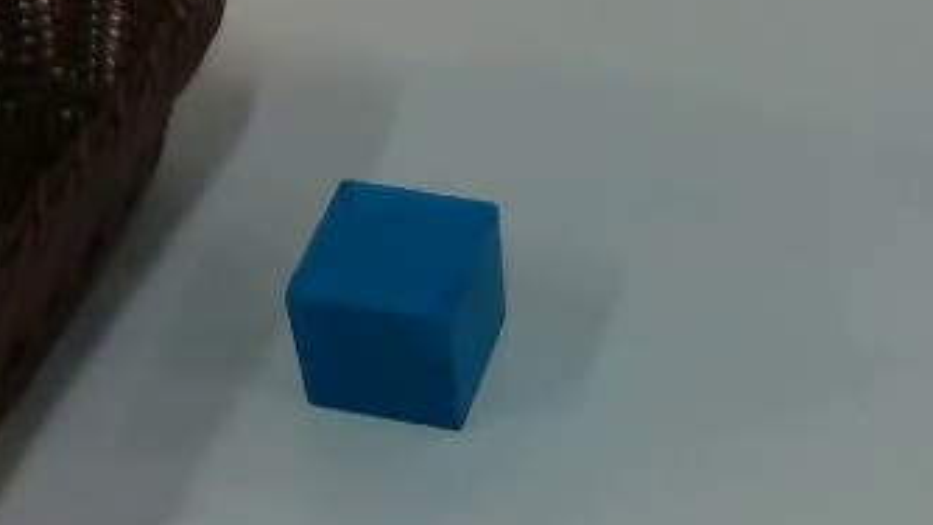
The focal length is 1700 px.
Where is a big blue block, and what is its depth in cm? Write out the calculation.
Pixel: (398, 289)
Edges: (376, 413), (415, 190)
Size in the image = sqrt((415 - 376)^2 + (413 - 190)^2) = 226 px
Physical size ≈ 6.7 cm
Distance = focal length * physical size / size in the image = 1700 * 6.7 / 226 = 50.4 cm
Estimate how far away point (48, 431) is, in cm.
50.9
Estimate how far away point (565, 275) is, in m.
0.551
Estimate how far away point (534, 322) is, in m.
0.537
